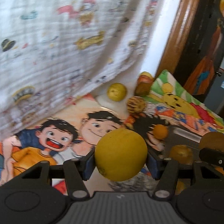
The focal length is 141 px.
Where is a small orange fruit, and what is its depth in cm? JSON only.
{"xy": [159, 131], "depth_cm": 31.1}
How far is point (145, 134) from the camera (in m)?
0.32
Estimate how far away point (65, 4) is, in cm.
13.2
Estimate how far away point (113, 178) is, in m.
0.12
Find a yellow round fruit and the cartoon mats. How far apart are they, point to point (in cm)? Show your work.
Yellow round fruit: pixel (120, 155), depth: about 12.0 cm
Cartoon mats: pixel (59, 139), depth: about 24.0 cm
Gap across the image: about 11.3 cm
Depth gap = 24.0 - 12.0 = 12.0 cm
Straight-line distance = sqrt(gap across the image^2 + depth gap^2) = sqrt(11.3^2 + 12.0^2) = 16.5 cm
